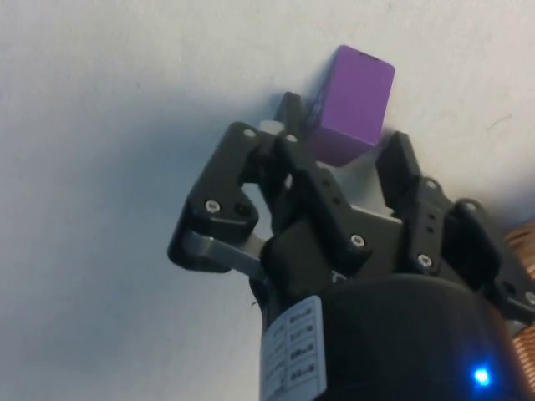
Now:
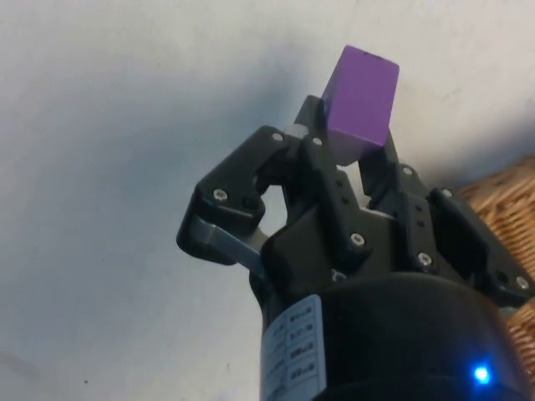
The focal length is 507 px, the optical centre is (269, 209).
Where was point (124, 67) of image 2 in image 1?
[94, 86]
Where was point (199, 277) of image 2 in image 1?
[190, 325]
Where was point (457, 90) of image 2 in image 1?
[509, 117]
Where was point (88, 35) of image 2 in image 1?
[47, 47]
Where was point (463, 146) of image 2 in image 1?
[511, 182]
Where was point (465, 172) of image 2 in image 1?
[511, 212]
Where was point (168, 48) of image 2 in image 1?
[148, 63]
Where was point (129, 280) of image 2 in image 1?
[108, 328]
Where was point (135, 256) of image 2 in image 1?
[114, 303]
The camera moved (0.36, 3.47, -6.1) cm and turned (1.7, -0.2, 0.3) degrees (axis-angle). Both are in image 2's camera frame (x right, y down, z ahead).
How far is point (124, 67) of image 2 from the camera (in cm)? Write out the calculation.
Same point in image 1: (94, 86)
Lens distortion: small
Corrected for the turn = (94, 86) rotated by (-1.7, 0.2, -0.3) degrees = (97, 103)
Disparity in y = 103 - 67 = 36 px
Pixels from centre = 103 - 209 = -106 px
Depth = (focal length · move down - pixels from centre · move ahead) / disparity = (507 · 3.47 - (-106) · (-6.1)) / 36 = (1759.29 - 646.6) / 36 = 1112.69 / 36 = 30.9 cm
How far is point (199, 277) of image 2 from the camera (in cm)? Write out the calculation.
Same point in image 1: (190, 325)
Lens distortion: small
Corrected for the turn = (190, 325) rotated by (-1.7, 0.2, -0.3) degrees = (192, 341)
Disparity in y = 341 - 277 = 64 px
Pixels from centre = 341 - 209 = 132 px
Depth = (focal length · move down - pixels from centre · move ahead) / disparity = (507 · 3.47 - 132 · (-6.1)) / 64 = (1759.29 - (-805.2)) / 64 = 2564.49 / 64 = 40.1 cm
